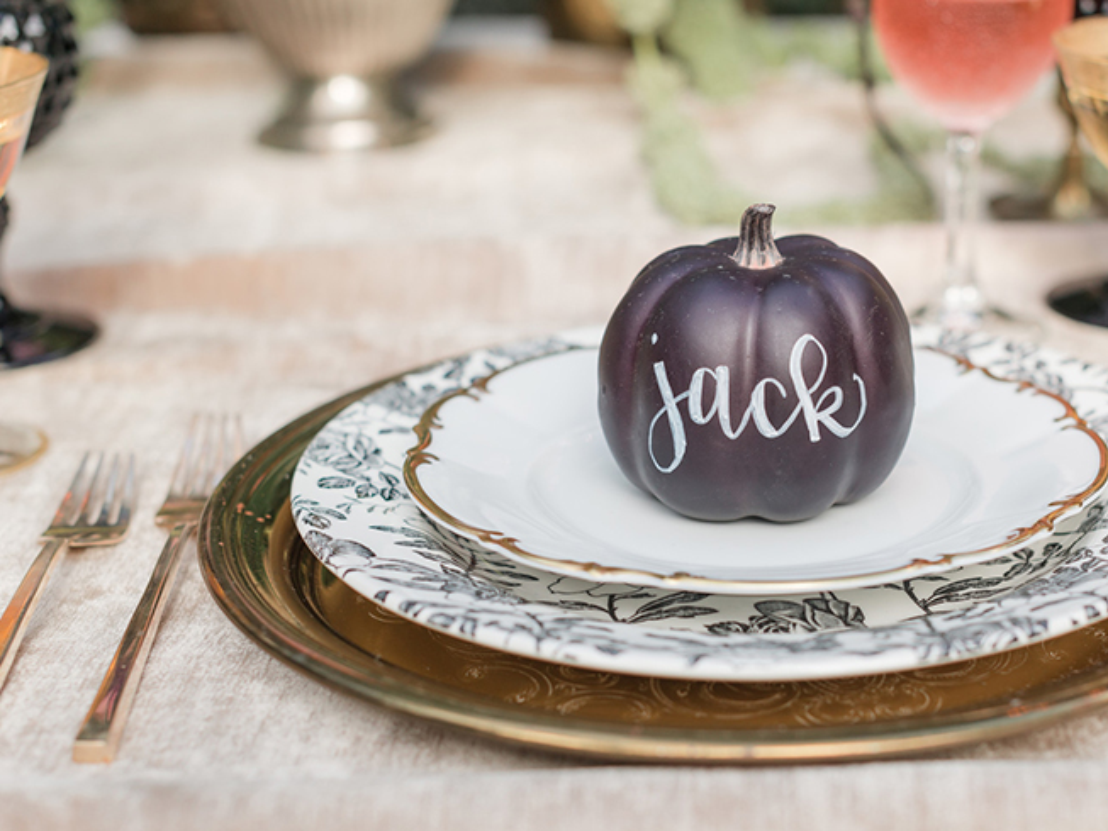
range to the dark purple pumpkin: 56.2 cm
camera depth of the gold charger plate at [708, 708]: 51.3 cm
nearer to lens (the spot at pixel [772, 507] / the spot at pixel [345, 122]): the spot at pixel [772, 507]
